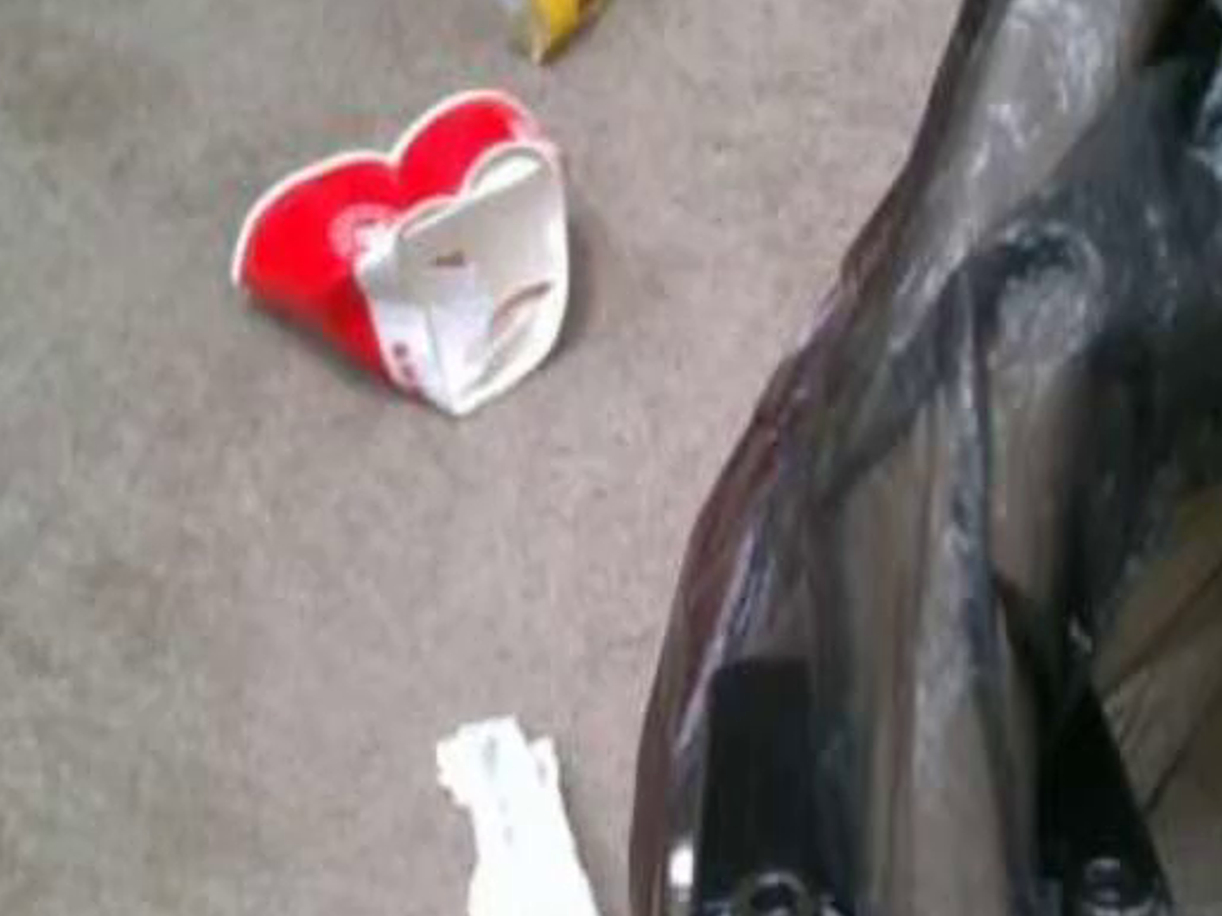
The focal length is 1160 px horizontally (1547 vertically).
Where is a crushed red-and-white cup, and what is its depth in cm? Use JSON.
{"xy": [418, 255], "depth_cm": 45.3}
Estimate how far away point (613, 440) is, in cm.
50.1
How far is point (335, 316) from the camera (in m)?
0.474
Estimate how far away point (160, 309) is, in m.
0.501
